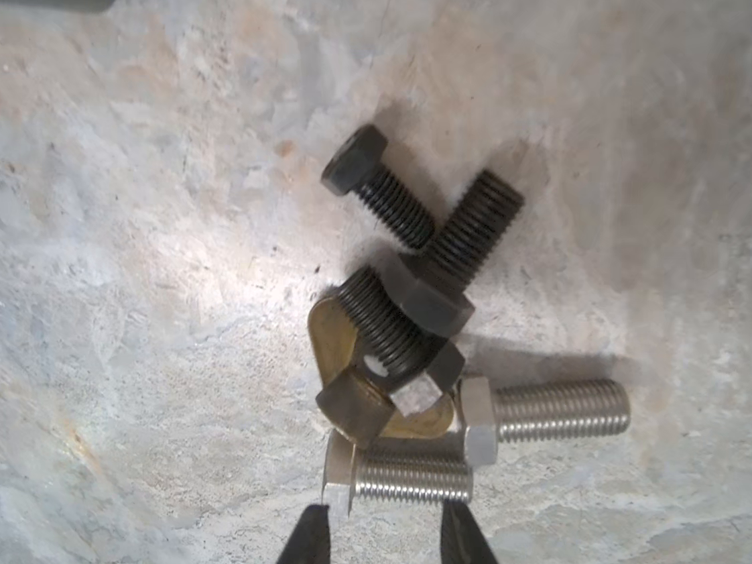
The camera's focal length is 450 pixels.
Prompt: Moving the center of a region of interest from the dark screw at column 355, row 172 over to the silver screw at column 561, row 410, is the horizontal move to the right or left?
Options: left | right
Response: right

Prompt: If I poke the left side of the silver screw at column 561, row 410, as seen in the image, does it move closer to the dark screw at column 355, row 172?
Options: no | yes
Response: no

